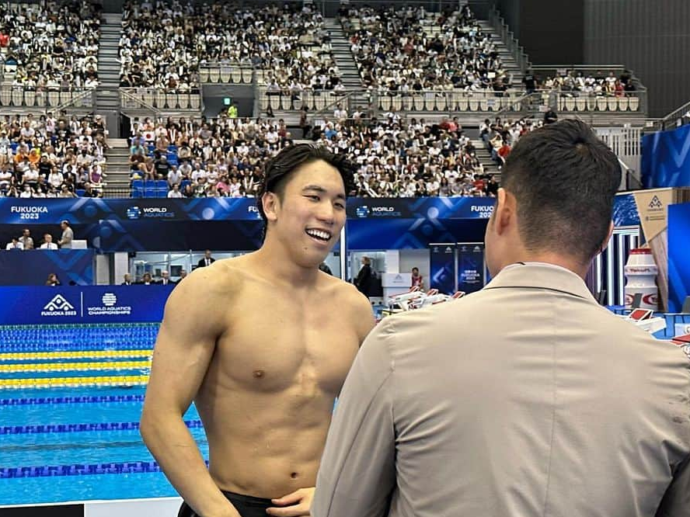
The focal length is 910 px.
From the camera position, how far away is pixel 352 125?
2303 cm

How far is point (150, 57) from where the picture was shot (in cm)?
2676

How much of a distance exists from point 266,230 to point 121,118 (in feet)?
72.6

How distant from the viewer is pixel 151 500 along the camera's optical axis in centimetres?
288

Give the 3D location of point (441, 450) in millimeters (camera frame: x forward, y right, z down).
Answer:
(1220, 130, 258)

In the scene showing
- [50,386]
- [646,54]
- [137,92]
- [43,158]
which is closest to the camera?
[50,386]

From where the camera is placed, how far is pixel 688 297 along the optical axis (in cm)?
1449

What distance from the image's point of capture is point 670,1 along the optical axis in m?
30.1

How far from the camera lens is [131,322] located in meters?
17.1

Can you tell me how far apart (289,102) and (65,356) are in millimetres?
13565

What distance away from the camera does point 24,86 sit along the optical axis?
23002 millimetres

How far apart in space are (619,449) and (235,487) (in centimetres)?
117

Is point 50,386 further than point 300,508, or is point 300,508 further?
point 50,386

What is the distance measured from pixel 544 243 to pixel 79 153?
68.2 feet

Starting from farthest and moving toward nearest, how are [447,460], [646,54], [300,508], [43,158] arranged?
1. [646,54]
2. [43,158]
3. [300,508]
4. [447,460]

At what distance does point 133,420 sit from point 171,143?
1422 cm

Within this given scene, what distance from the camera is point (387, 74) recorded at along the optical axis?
27.6m

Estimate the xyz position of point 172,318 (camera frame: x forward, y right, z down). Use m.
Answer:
(2.06, -0.39, 0.14)

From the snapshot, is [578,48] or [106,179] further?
[578,48]

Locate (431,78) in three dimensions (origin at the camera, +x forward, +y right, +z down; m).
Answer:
(27.30, 2.58, -5.38)

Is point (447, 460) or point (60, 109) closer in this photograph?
point (447, 460)

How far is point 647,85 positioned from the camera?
30.1m

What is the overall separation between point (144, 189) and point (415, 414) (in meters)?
19.3
